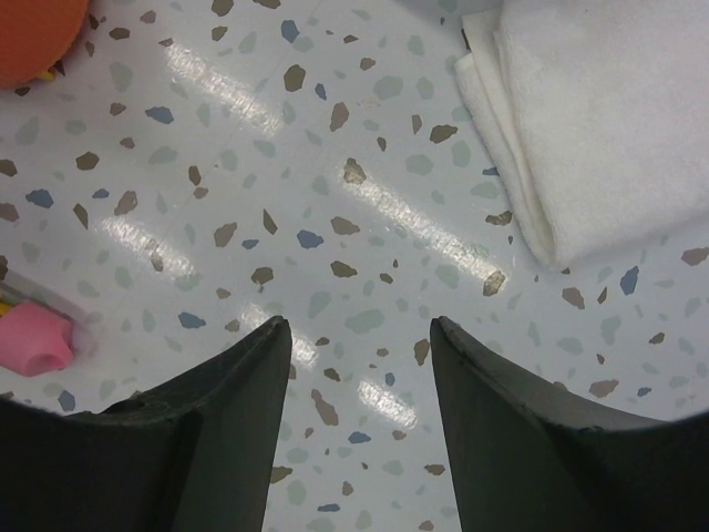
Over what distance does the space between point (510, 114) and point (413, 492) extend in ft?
0.918

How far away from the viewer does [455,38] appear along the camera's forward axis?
306 mm

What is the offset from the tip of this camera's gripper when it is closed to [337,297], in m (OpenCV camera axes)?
(-0.017, 0.000, 0.164)

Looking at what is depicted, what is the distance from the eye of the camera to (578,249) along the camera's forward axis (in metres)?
0.278

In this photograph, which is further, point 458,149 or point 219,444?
point 458,149

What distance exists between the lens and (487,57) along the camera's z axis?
0.964ft

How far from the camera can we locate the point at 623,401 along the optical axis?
0.325 m

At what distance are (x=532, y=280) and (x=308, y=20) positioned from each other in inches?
9.60

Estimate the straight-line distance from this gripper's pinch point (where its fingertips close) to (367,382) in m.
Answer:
0.180

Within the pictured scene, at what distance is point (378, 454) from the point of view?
321mm

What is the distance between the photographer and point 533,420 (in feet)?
0.211

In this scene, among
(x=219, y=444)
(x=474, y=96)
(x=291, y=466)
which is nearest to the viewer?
(x=219, y=444)

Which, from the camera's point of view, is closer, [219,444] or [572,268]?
[219,444]

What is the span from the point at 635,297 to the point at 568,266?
56 mm

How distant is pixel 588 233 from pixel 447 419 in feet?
0.663

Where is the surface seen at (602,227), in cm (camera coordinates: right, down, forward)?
(15.2, -2.9, 27.5)

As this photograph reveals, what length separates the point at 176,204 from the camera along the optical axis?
306 millimetres

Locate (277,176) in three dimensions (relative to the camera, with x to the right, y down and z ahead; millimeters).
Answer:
(-60, -68, 307)

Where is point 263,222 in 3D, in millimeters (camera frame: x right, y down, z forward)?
(-71, -36, 309)

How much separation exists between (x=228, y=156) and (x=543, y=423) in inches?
11.43

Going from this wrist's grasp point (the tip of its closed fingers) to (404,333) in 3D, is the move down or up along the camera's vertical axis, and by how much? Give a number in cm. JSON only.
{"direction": "down", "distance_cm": 2.6}

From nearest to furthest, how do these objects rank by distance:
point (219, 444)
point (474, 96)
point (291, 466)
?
point (219, 444), point (474, 96), point (291, 466)

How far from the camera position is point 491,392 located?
0.084 m

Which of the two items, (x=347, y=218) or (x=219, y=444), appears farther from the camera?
(x=347, y=218)

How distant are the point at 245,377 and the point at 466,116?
10.68 inches

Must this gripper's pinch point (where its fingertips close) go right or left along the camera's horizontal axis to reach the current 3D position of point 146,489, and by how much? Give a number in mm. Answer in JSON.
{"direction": "left", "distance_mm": 27}

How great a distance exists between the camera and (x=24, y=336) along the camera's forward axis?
0.885ft
